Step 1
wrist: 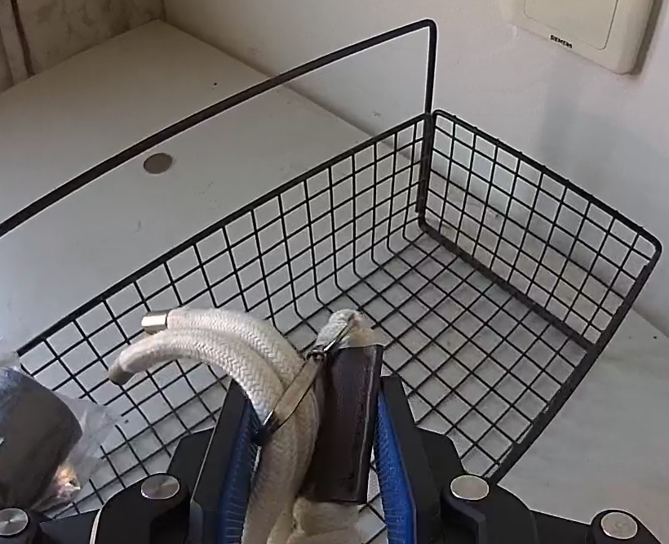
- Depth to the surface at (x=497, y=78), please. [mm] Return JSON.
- {"answer_mm": 289}
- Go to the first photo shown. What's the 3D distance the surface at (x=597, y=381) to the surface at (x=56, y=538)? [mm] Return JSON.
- {"answer_mm": 276}
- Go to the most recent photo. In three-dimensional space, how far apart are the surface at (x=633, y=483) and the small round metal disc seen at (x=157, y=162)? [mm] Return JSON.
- {"answer_mm": 401}
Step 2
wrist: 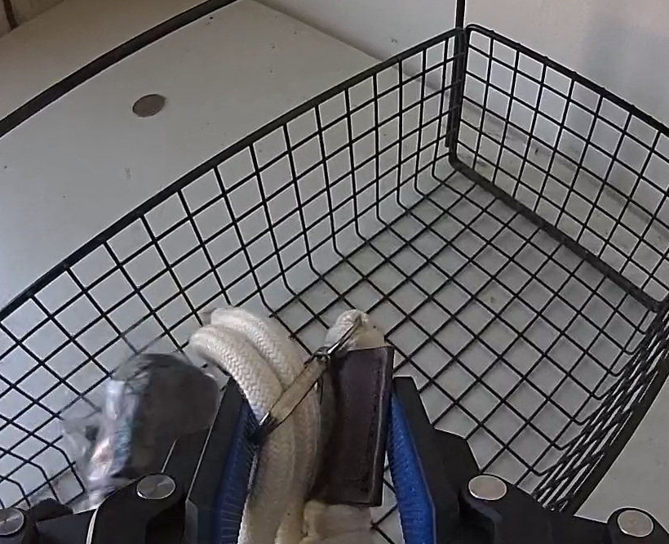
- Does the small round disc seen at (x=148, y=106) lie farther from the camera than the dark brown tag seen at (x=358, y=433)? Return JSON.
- {"answer": true}
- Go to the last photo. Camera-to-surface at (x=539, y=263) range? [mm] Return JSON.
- {"answer_mm": 244}
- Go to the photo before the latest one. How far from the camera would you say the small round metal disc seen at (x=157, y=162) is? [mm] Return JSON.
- {"answer_mm": 385}
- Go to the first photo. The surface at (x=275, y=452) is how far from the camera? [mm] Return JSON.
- {"answer_mm": 104}
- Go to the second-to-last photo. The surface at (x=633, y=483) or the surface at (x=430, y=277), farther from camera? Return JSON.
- {"answer": "surface at (x=430, y=277)"}
